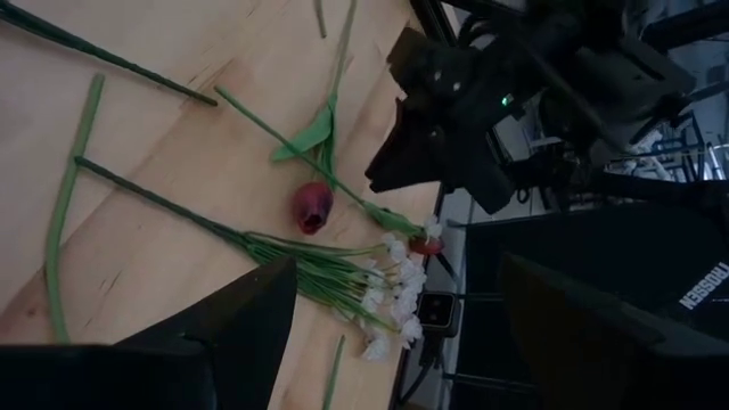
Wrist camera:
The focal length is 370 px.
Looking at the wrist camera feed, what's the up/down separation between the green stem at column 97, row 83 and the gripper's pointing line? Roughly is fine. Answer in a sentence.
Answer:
According to the wrist camera, the green stem at column 97, row 83 sits relative to the claw's center line at 0.05 m up.
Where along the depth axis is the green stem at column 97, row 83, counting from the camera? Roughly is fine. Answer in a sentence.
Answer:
The green stem at column 97, row 83 appears at a camera distance of 0.21 m.
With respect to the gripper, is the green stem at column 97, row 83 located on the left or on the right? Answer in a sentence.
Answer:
The lateral correction needed for the green stem at column 97, row 83 is to the left.
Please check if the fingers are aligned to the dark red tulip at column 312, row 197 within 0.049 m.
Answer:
Nope
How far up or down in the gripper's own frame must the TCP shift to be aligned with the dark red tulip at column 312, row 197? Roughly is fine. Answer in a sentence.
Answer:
The up/down offset of the dark red tulip at column 312, row 197 from the tool axis, in the gripper's own frame, is 0.04 m down.
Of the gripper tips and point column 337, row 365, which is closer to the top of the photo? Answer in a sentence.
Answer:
The gripper tips are nearer the top of the photo than point column 337, row 365.
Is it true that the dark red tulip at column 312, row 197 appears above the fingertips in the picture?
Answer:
Yep.
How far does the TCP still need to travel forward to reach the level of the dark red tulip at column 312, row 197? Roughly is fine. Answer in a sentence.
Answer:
The remaining forward travel before the fingers are even with the dark red tulip at column 312, row 197 is 0.19 m.
